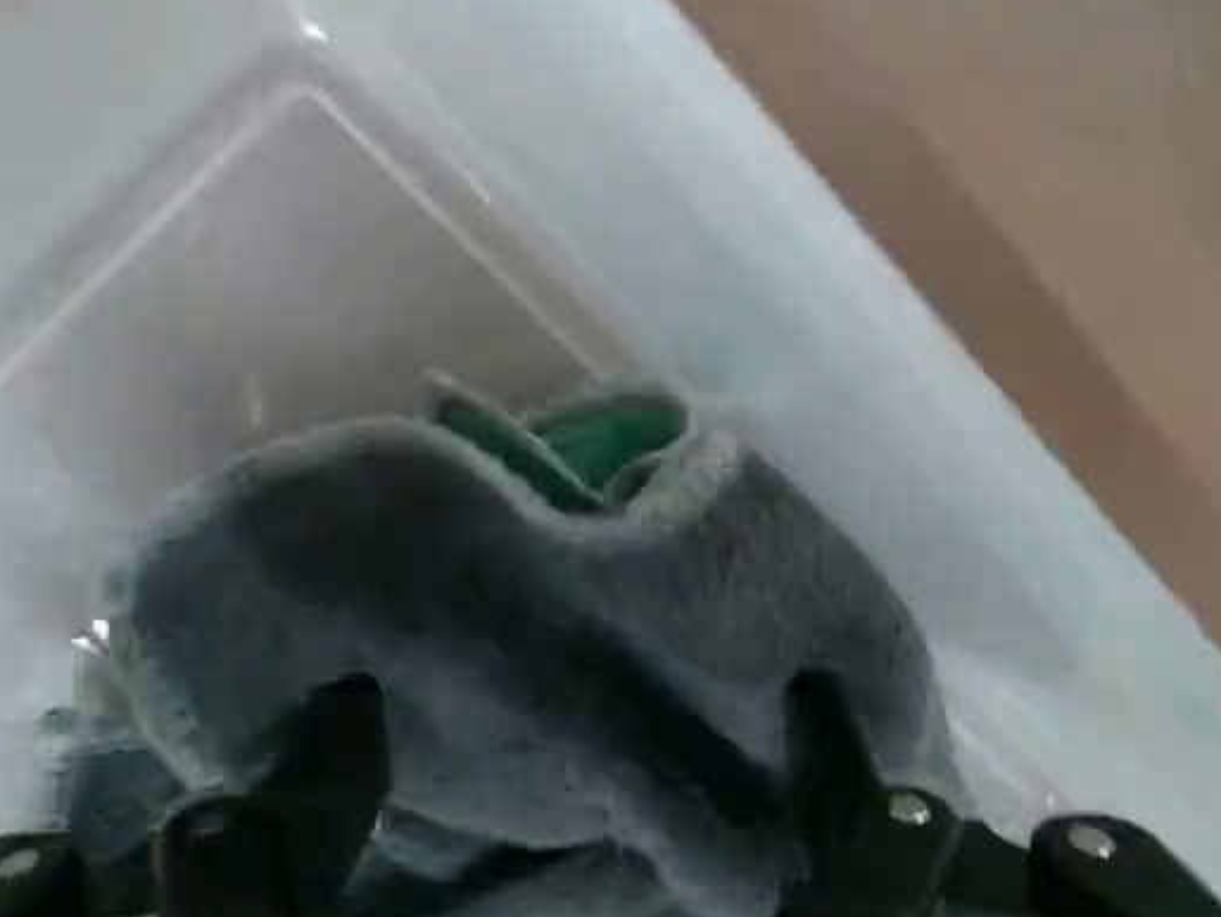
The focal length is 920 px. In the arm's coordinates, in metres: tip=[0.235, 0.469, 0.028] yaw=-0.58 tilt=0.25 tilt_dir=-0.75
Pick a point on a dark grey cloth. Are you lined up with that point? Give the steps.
Dark grey cloth: at (547, 621)
Going straight down, the gripper lands at: (594, 698)
Error right in the picture ≈ -0.009 m
Error up in the picture ≈ 0.021 m
Picture right, in the arm's axes = (cos(yaw), sin(yaw)) = (cos(-0.58), sin(-0.58)) = (0.836, -0.548)
Picture up, in the arm's axes = (-sin(yaw), cos(yaw)) = (0.548, 0.836)
Move = error right * picture right + error up * picture up = -0.009 * (0.836, -0.548) + 0.021 * (0.548, 0.836) = (0.004, 0.022) m
Target = tip + move = (0.235, 0.469) + (0.004, 0.022) = (0.239, 0.491) m
Distance to move = sqrt(0.004^2 + 0.022^2) = 0.022 m
Lined up (within 0.02 m)? 0.022 >= 0.02, so no
